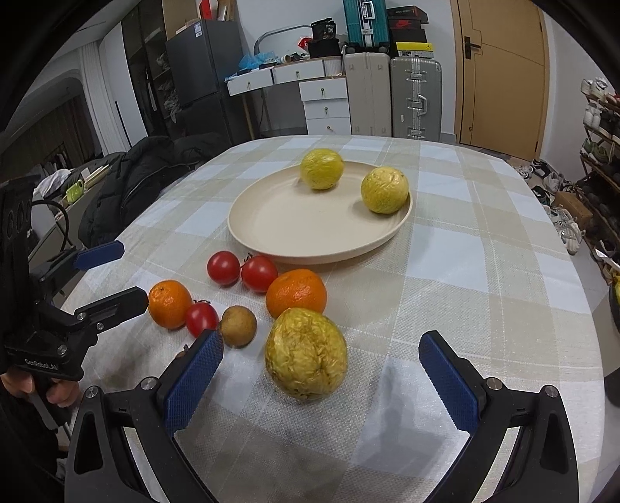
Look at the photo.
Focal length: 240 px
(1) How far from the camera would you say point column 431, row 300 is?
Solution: approx. 16.8 centimetres
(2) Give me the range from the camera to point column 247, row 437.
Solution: approx. 11.4 centimetres
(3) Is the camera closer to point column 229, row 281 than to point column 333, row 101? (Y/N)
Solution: Y
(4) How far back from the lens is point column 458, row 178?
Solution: approx. 30.1 centimetres
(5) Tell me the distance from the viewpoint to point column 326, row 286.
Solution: approx. 19.1 centimetres
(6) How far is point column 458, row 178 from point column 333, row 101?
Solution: approx. 157.0 centimetres
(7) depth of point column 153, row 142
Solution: approx. 60.5 centimetres
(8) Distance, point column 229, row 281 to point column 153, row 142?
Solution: approx. 80.9 centimetres
